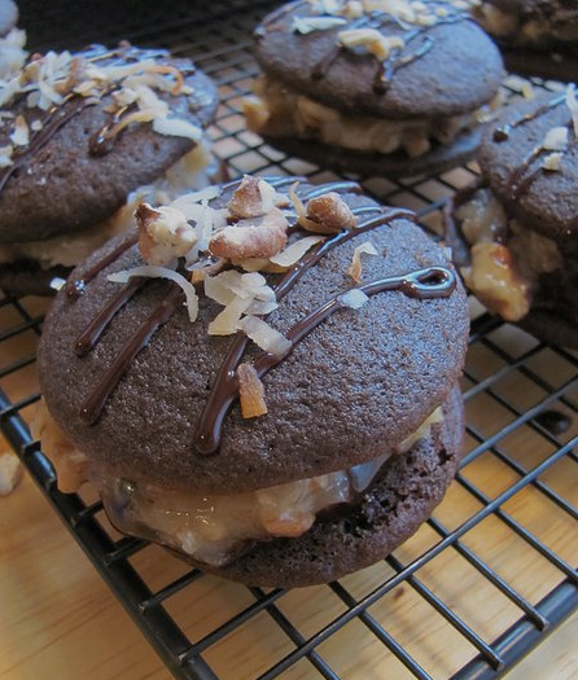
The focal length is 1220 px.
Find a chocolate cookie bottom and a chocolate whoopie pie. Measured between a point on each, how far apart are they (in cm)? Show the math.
Chocolate cookie bottom: pixel (363, 518), depth ≈ 21.5 cm
Chocolate whoopie pie: pixel (261, 380), depth ≈ 20.1 cm
Offset across the image ≈ 3.1 cm
Depth offset = 21.5 - 20.1 = 1.4 cm
Distance = √(offset across the image² + depth offset²) = √(3.1² + 1.4²) = 3.4 cm
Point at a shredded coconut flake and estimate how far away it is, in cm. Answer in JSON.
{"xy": [162, 275], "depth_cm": 21.2}
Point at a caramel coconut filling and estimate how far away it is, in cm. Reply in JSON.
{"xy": [211, 513], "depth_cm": 20.7}
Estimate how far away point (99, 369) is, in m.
0.209
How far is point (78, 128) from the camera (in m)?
0.273
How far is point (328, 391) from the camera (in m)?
0.201
